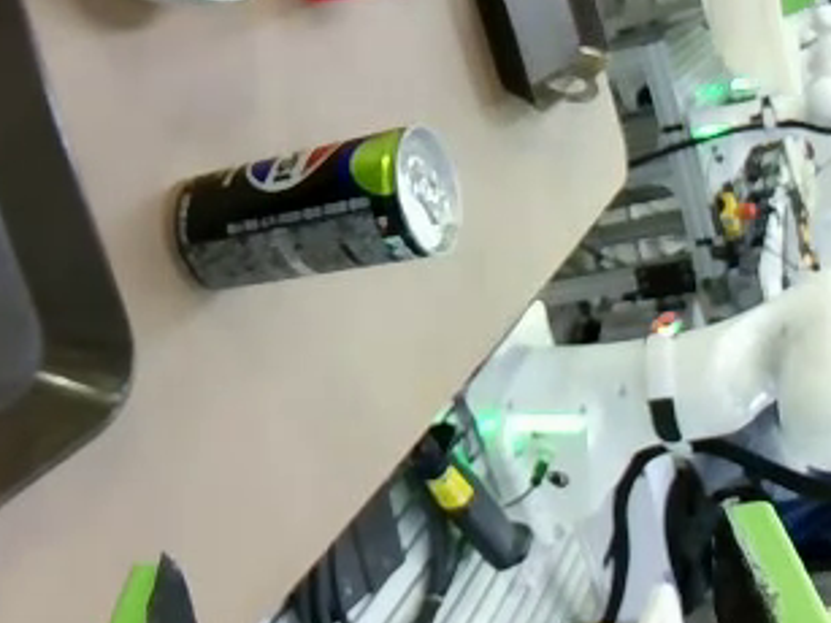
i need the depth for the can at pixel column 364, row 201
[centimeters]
Roughly 37.7 centimeters.
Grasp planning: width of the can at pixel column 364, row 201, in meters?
Roughly 0.051 meters.
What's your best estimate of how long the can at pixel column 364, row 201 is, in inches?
Roughly 4.9 inches.
